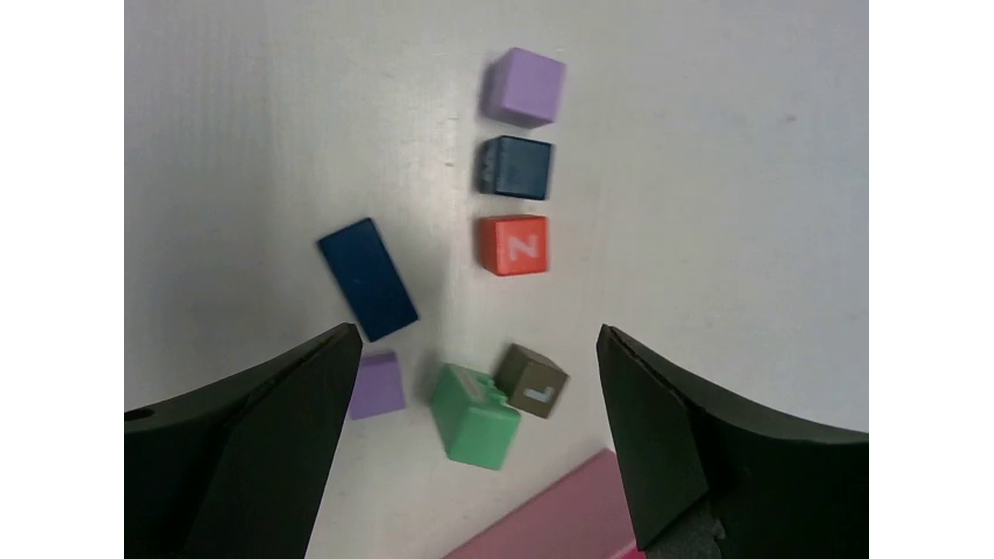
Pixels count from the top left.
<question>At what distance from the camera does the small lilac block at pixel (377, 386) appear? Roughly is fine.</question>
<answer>24 cm.</answer>
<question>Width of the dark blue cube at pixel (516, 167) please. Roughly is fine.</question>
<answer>3 cm.</answer>
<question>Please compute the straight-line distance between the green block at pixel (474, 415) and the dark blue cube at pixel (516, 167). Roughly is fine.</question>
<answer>12 cm.</answer>
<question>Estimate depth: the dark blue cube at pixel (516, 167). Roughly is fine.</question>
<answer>23 cm.</answer>
